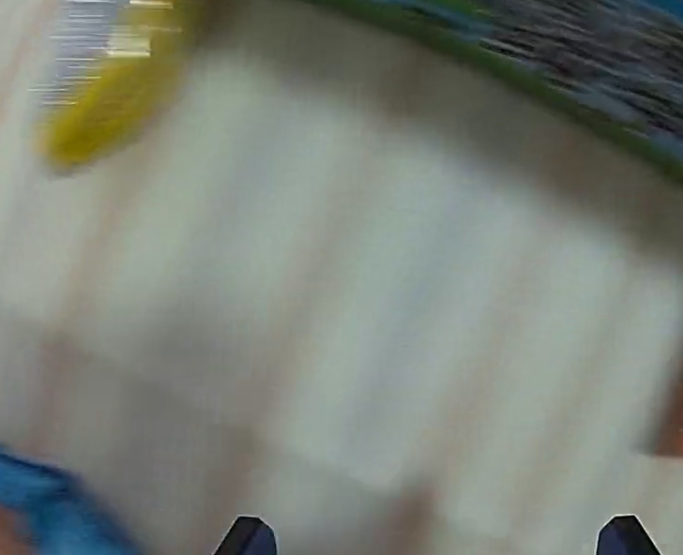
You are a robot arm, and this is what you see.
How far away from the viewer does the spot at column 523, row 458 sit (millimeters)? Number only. 177
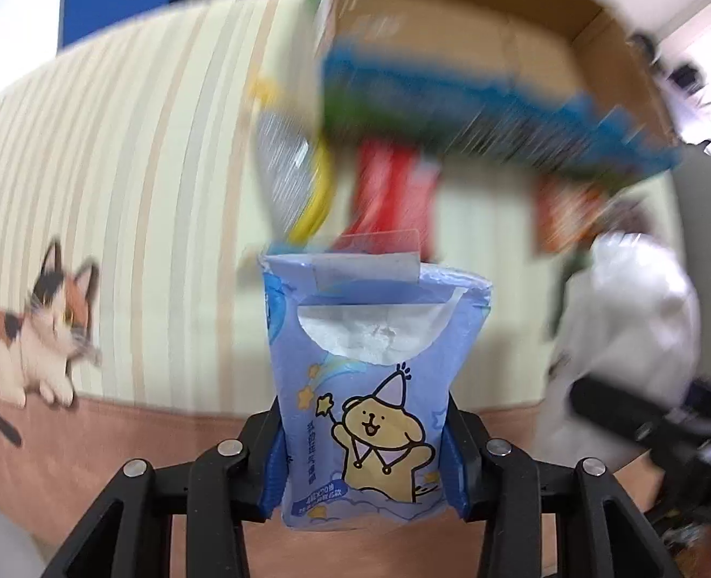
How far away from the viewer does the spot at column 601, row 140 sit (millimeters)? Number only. 224
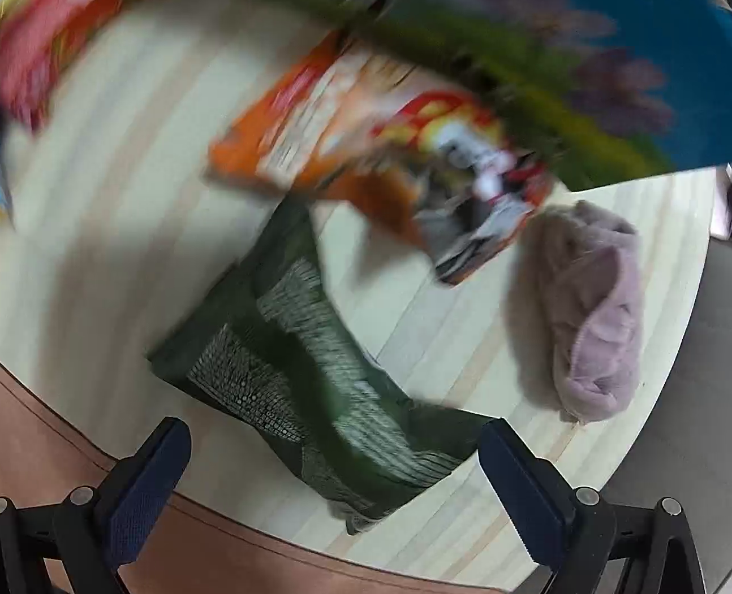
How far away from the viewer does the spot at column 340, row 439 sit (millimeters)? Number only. 101
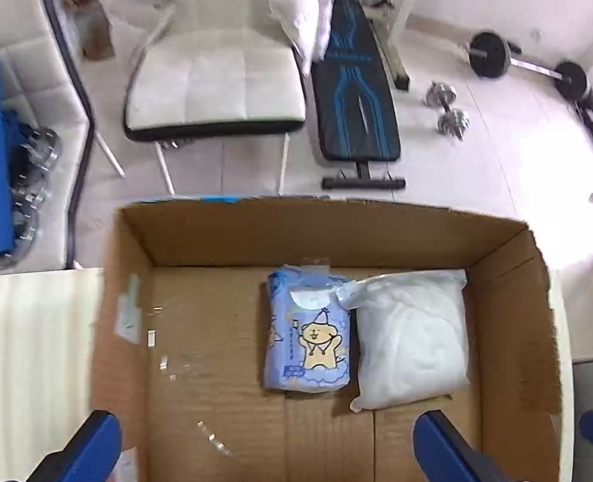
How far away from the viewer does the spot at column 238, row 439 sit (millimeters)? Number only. 277
